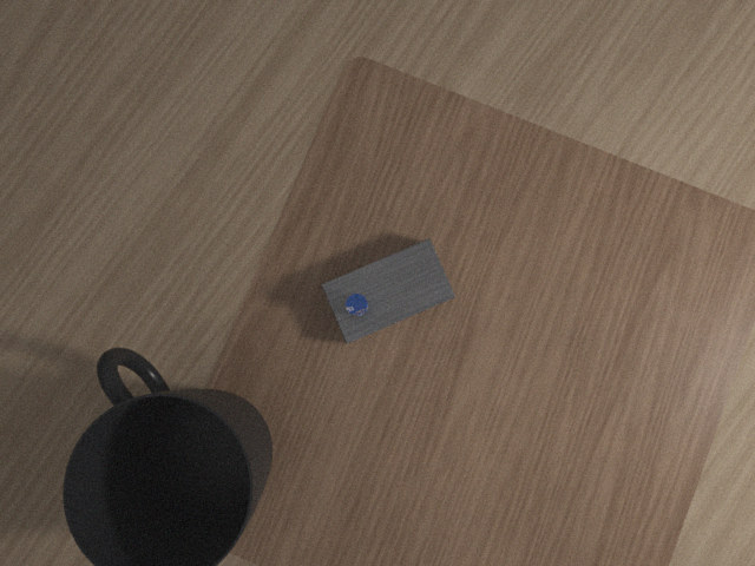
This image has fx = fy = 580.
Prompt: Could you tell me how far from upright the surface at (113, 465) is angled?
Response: 4°

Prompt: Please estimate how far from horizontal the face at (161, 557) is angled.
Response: 87°

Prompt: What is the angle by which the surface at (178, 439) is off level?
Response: 0°

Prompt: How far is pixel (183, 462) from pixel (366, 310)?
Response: 6 inches

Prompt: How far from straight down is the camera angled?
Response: 5°

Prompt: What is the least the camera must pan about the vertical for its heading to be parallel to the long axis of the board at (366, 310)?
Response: 67°

